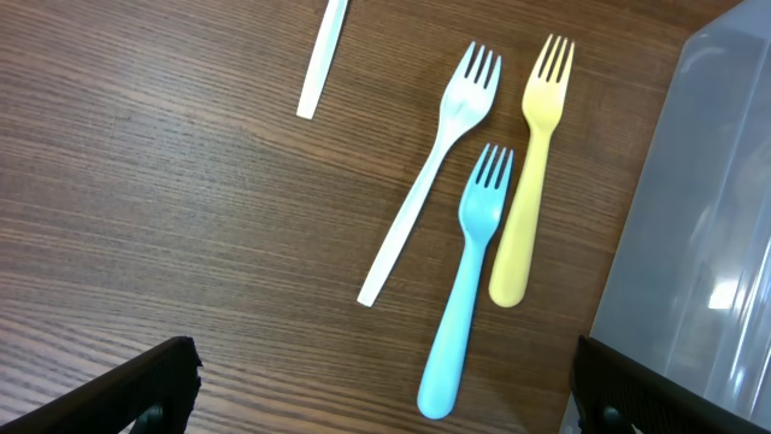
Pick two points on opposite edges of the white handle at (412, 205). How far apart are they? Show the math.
Real span ≈ 10.3 cm
Edge pixels: (363, 304), (443, 143)
Span in the image = √((443 − 363)² + (304 − 143)²) = 180 px
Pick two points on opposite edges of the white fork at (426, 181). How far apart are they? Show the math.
Real span ≈ 16.6 cm
Edge pixels: (365, 304), (491, 51)
Span in the image = √((491 − 365)² + (304 − 51)²) = 283 px
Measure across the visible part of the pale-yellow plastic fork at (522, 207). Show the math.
Real span ≈ 16.7 cm
Edge pixels: (503, 306), (555, 38)
Span in the image = √((555 − 503)² + (306 − 38)²) = 273 px
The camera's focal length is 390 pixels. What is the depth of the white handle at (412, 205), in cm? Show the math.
Distance from the camera = focal length × real span / span in the image = 390 × 10.3 / 180 = 22.3 cm
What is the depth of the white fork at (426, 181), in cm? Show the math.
Distance from the camera = focal length × real span / span in the image = 390 × 16.6 / 283 = 22.9 cm
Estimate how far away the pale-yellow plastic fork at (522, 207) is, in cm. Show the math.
Distance from the camera = focal length × real span / span in the image = 390 × 16.7 / 273 = 23.9 cm
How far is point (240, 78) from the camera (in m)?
0.218
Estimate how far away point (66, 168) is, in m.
0.206
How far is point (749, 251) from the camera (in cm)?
22.5
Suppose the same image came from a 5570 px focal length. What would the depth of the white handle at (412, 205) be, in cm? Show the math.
Distance from the camera = focal length × real span / span in the image = 5570 × 10.3 / 180 = 318.7 cm
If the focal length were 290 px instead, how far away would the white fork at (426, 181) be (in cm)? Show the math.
Distance from the camera = focal length × real span / span in the image = 290 × 16.6 / 283 = 17.0 cm
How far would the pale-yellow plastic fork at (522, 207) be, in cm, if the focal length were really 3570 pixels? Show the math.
Distance from the camera = focal length × real span / span in the image = 3570 × 16.7 / 273 = 218.4 cm
